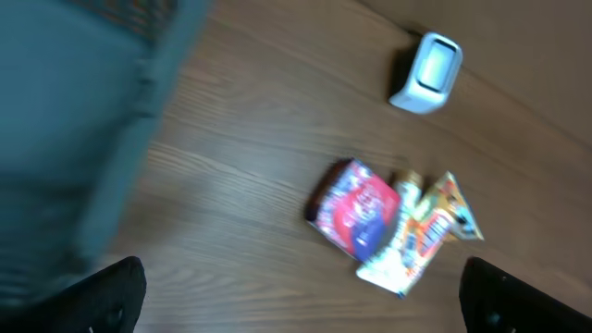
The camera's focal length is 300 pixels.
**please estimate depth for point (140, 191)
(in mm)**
414 mm.

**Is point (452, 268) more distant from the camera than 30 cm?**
Yes.

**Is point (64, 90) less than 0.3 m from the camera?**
No.

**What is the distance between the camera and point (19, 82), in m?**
0.347 m.

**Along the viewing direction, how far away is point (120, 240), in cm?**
40.1 cm.

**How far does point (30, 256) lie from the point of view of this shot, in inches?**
13.5 in.

